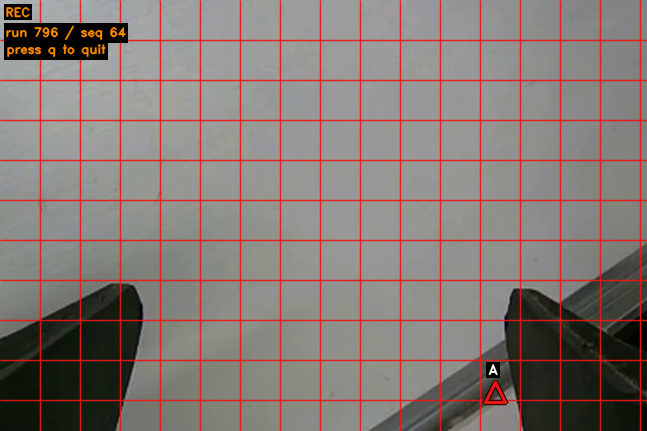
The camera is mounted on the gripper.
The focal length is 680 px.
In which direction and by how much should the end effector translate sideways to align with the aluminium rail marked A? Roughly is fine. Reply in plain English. The horizontal offset in the image from the tool tip to the aluminium rail marked A is 11 centimeters to the right.
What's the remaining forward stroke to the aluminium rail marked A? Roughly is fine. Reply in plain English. The approach-axis offset between the TCP and the aluminium rail marked A is 12 centimeters.
